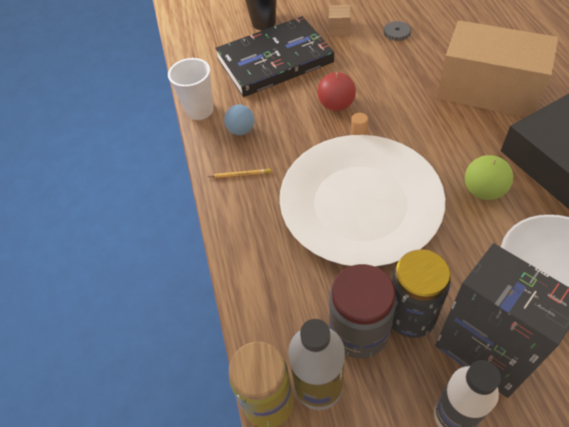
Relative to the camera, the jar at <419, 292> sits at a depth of 0.59m.
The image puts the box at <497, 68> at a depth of 0.84m.
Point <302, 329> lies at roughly 0.52m from the camera.
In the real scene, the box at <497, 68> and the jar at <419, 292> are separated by 0.45m, point to point.
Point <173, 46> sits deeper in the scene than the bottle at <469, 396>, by 0.56m.
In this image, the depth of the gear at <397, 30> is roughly 1.04m.
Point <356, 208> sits 0.81m from the camera.
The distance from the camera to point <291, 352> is 0.56m.
